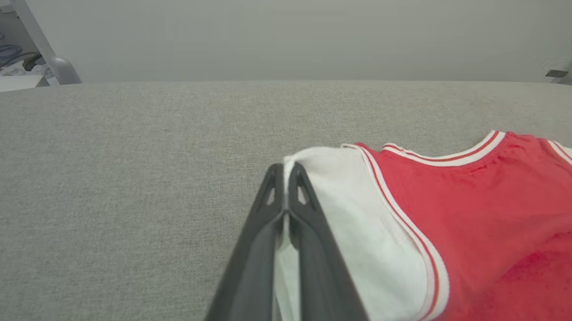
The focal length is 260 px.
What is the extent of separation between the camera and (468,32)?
1.731ft

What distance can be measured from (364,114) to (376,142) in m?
0.049

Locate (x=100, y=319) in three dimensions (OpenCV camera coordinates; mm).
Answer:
(-116, 100, 156)

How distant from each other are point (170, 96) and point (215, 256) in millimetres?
203

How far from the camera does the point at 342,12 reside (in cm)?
47.6

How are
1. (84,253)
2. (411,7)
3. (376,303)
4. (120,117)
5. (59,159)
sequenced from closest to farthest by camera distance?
1. (376,303)
2. (84,253)
3. (59,159)
4. (120,117)
5. (411,7)

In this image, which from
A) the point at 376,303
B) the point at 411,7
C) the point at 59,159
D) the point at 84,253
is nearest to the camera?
the point at 376,303

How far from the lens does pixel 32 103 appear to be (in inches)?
10.70

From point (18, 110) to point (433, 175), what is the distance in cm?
43.7

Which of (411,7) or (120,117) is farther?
(411,7)

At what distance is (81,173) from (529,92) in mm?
613

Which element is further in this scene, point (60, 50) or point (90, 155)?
point (60, 50)

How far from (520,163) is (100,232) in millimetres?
394

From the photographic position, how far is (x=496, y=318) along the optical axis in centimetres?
17.6

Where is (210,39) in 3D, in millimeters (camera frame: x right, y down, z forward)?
(-148, -238, 496)

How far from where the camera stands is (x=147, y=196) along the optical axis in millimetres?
209

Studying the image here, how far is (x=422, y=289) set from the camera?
0.135 metres

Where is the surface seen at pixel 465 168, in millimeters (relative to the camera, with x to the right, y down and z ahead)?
(179, 8, 263)

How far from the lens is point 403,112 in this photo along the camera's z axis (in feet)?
1.056

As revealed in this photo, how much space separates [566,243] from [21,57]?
4.630 ft

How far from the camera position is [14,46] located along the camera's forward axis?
89.5 cm

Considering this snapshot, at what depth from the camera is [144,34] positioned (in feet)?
1.563

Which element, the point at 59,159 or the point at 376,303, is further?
the point at 59,159
